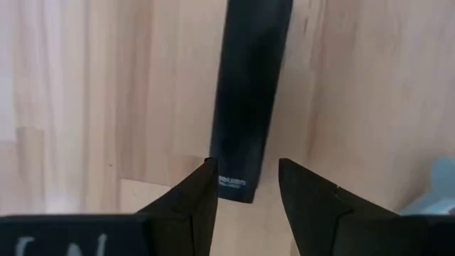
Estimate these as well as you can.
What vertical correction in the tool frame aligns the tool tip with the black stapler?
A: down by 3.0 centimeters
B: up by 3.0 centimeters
B
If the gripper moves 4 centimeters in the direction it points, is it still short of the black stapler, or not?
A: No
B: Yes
A
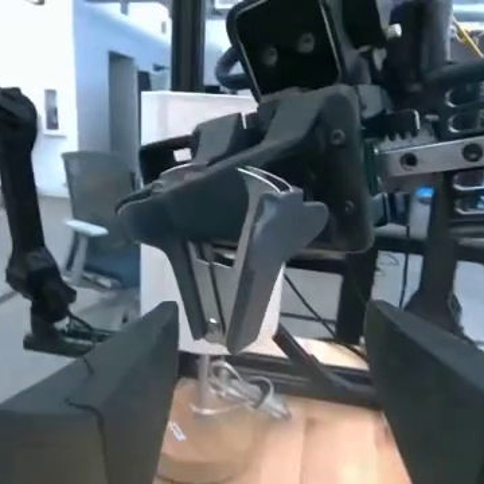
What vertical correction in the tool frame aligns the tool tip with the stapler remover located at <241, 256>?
Up by 0.9 centimeters
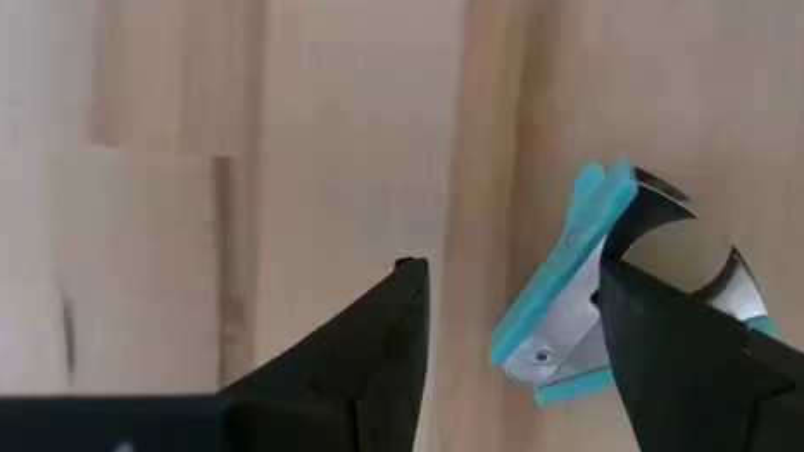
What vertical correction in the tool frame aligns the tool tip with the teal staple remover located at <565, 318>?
Down by 1.1 centimeters
